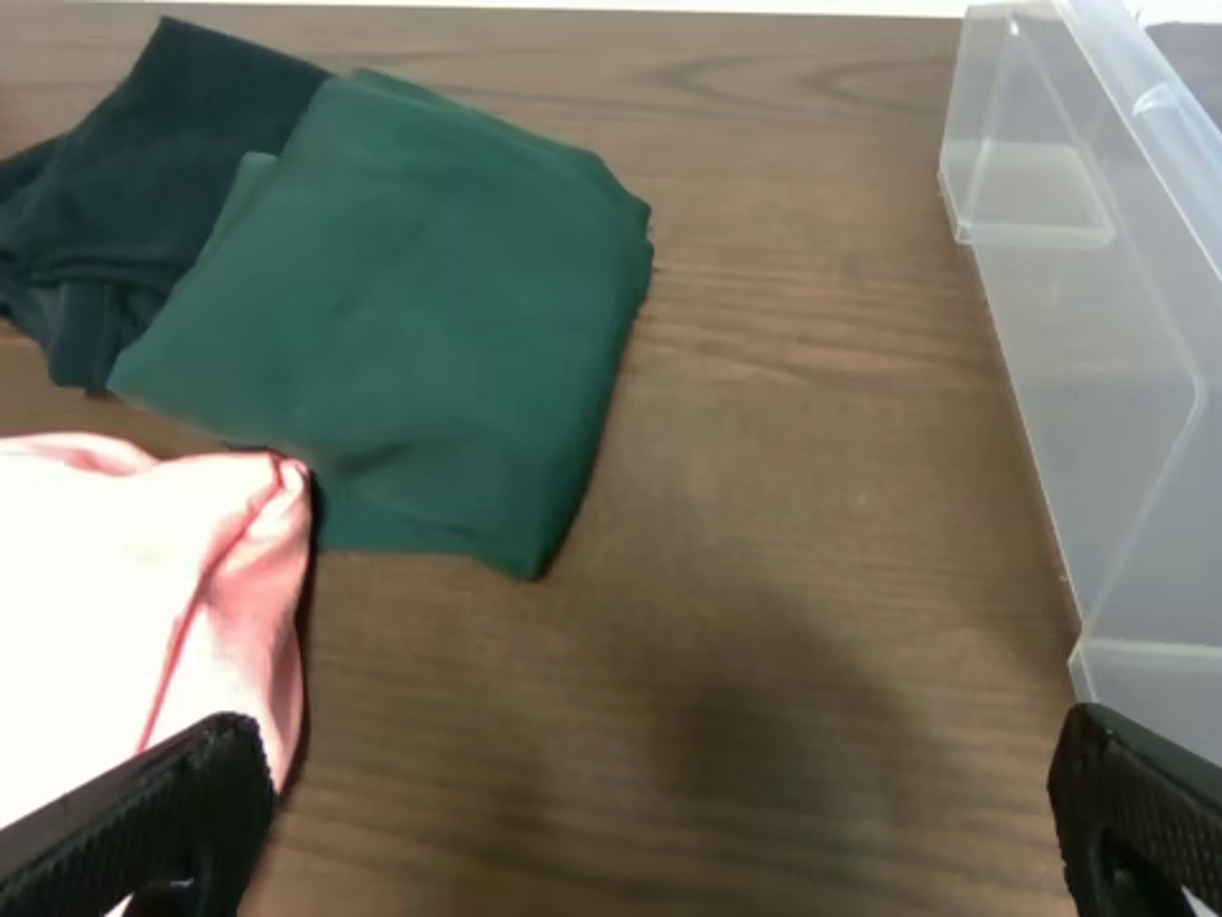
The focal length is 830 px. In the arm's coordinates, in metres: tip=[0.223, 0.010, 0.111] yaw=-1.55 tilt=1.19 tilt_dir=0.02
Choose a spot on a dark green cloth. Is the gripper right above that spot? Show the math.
Dark green cloth: pixel (388, 334)
Going straight down, the gripper lands: below the picture
Gap right in the picture ≈ -0.072 m
Gap up in the picture ≈ 0.148 m
Picture right, in the arm's axes = (cos(yaw), sin(yaw)) = (cos(-1.55), sin(-1.55)) = (0.021, -1.000)
Picture up, in the arm's axes = (-sin(yaw), cos(yaw)) = (1.000, 0.021)
Move = gap right × picture right + gap up × picture up = -0.072 × (0.021, -1.000) + 0.148 × (1.000, 0.021) = (0.146, 0.075) m
New position = tip + move = (0.223, 0.010) + (0.146, 0.075) = (0.369, 0.085) m
Length of the move = √(0.146² + 0.075²) = 0.164 m
Lined up (within 0.02 m)? 0.164 ≥ 0.02, so no
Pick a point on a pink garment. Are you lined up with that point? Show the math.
Pink garment: pixel (59, 574)
Going straight down, the gripper lands: below the picture
Gap right in the picture ≈ -0.141 m
Gap up in the picture ≈ 0.075 m
Picture right, in the arm's axes = (cos(yaw), sin(yaw)) = (cos(-1.55), sin(-1.55)) = (0.021, -1.000)
Picture up, in the arm's axes = (-sin(yaw), cos(yaw)) = (1.000, 0.021)
Move = gap right × picture right + gap up × picture up = -0.141 × (0.021, -1.000) + 0.075 × (1.000, 0.021) = (0.072, 0.143) m
New position = tip + move = (0.223, 0.010) + (0.072, 0.143) = (0.295, 0.153) m
Length of the move = √(0.072² + 0.143²) = 0.160 m
Lined up (within 0.02 m)? 0.160 ≥ 0.02, so no
